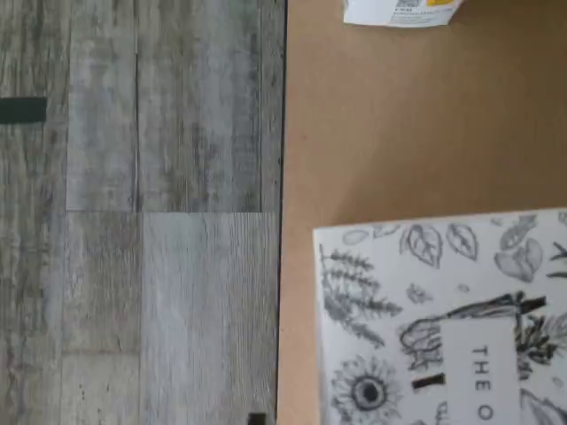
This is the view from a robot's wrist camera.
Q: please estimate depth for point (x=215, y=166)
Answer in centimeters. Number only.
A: 37.3
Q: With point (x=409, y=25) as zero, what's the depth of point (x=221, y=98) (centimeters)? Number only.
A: 8.2
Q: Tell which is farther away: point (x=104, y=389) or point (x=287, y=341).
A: point (x=104, y=389)
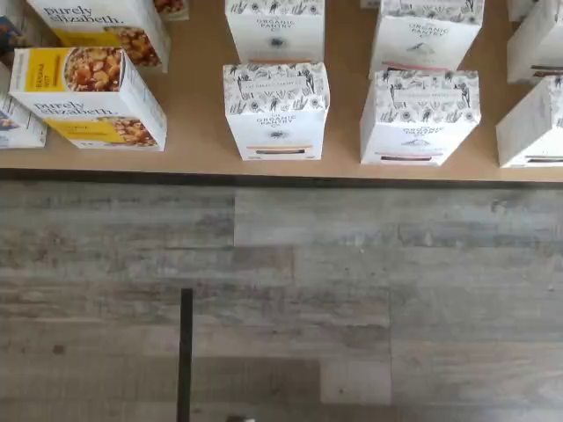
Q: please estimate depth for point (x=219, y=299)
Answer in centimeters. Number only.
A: 83.1
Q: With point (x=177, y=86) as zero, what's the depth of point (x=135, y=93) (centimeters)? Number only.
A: -16.5
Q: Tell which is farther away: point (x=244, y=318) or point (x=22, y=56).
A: point (x=244, y=318)
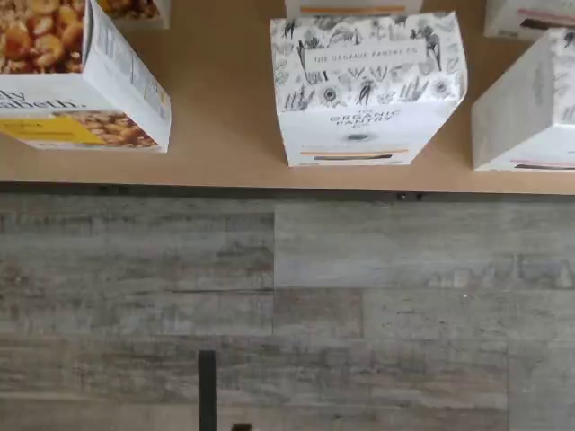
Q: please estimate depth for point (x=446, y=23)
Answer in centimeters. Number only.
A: 34.3
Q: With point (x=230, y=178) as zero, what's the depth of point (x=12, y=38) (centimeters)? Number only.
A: -19.1
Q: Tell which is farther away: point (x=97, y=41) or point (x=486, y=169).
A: point (x=486, y=169)
